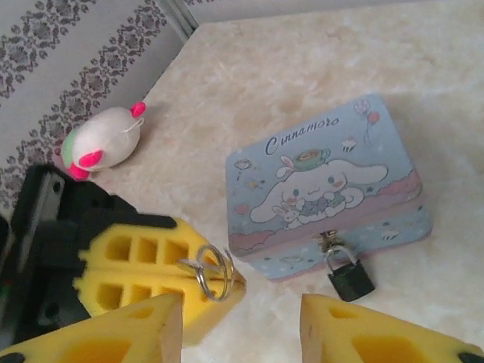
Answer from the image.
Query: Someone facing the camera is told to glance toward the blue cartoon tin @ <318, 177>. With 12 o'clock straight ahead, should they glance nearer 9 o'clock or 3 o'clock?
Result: 9 o'clock
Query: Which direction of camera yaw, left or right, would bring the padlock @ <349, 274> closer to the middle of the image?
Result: right
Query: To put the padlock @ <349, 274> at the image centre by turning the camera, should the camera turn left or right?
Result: right
